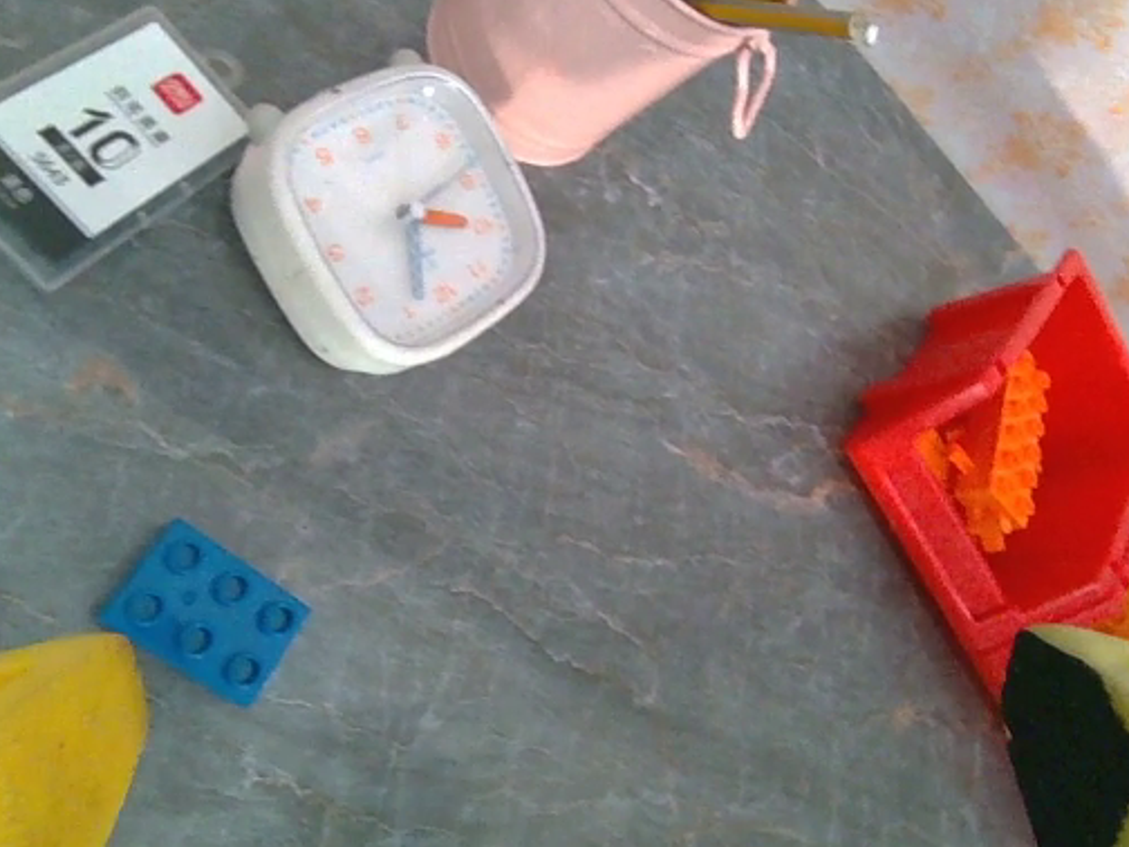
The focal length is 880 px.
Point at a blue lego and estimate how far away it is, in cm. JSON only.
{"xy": [191, 603], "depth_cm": 24.2}
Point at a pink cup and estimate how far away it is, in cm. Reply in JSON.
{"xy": [558, 25], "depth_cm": 30.4}
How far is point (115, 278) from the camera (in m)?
0.270
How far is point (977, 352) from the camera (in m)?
0.424
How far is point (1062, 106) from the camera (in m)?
0.552
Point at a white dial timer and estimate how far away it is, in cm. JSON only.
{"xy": [384, 211], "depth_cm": 29.1}
